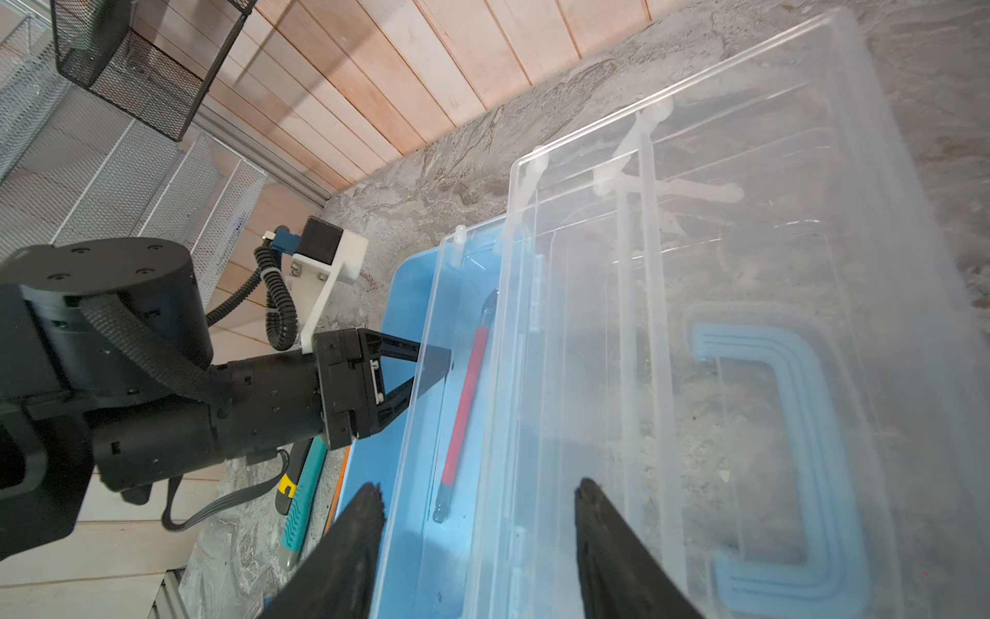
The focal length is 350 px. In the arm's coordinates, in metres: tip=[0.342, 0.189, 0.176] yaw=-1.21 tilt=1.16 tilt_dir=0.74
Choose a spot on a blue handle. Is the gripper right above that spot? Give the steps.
Blue handle: pixel (822, 461)
Going straight down, the gripper lands at: (644, 514)
Error right in the image ≈ 0.086 m
Error up in the image ≈ 0.019 m
Image right, in the arm's axes = (cos(yaw), sin(yaw)) = (cos(-1.21), sin(-1.21)) = (0.353, -0.936)
Image up, in the arm's axes = (-sin(yaw), cos(yaw)) = (0.936, 0.353)
Move = error right · image right + error up · image up = 0.086 · (0.353, -0.936) + 0.019 · (0.936, 0.353) = (0.048, -0.074) m
Goal = tip + move = (0.342, 0.189) + (0.048, -0.074) = (0.390, 0.115) m
Distance to move = √(0.048² + (-0.074)²) = 0.088 m
Lined up (within 0.02 m)? 0.088 ≥ 0.02, so no
